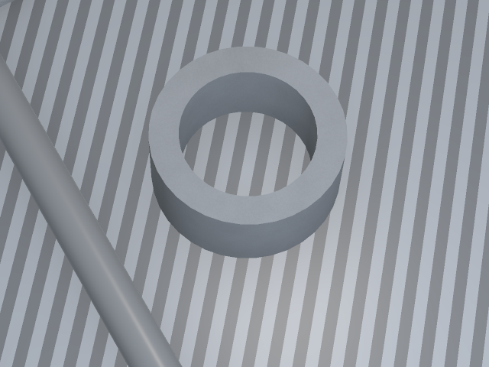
Where along the depth axis is point column 280, row 76, counting from the camera?
Approx. 85.6 cm

Report the depth value at point column 99, row 134.
Approx. 89.2 cm

depth from camera for point column 257, row 199
Approx. 82.5 cm

Does point column 254, row 92 lie beyond 42 cm of the camera?
Yes

how far away is point column 23, row 177 from the camera in this shot
Approx. 86.2 cm

Looking at this photo, what's the depth of point column 176, row 79?
Approx. 85.4 cm

Tell me the distance between the camera and point column 176, row 175.
Approx. 83.0 cm

